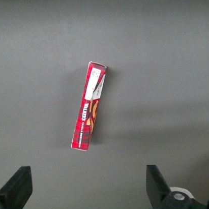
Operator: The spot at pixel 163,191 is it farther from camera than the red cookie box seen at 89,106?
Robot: No
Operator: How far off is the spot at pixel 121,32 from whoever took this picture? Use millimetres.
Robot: 520 mm
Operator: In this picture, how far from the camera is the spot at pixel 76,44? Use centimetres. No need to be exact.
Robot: 53 cm
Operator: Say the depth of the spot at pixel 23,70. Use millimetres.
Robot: 545 mm
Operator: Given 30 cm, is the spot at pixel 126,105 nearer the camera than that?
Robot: No
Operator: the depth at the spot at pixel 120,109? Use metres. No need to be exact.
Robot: 0.56 m
